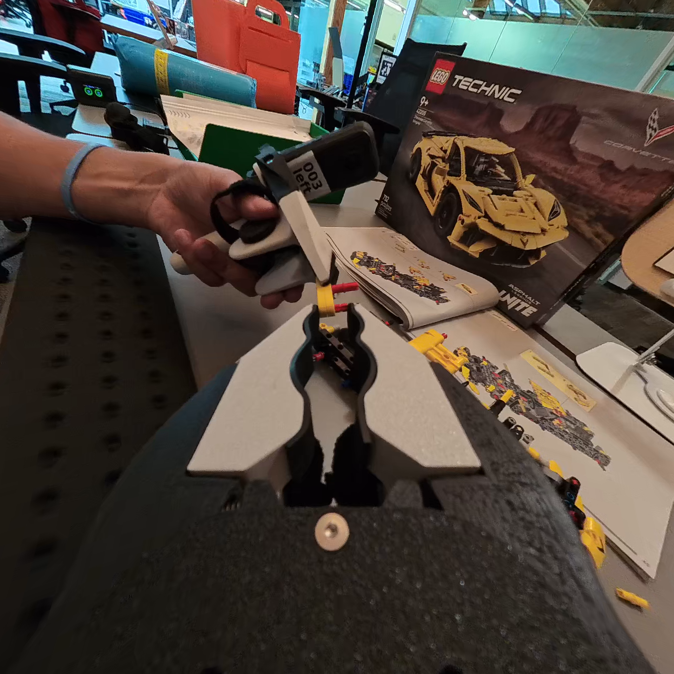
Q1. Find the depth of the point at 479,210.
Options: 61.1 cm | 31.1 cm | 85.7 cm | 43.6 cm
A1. 43.6 cm

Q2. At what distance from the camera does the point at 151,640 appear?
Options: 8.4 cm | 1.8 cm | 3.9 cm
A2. 3.9 cm

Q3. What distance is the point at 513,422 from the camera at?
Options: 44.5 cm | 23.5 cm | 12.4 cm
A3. 23.5 cm

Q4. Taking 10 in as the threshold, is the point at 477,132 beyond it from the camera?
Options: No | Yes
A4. Yes

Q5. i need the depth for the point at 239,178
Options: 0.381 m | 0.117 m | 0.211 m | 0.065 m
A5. 0.211 m

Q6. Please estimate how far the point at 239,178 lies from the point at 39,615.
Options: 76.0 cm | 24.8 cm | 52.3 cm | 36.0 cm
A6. 24.8 cm

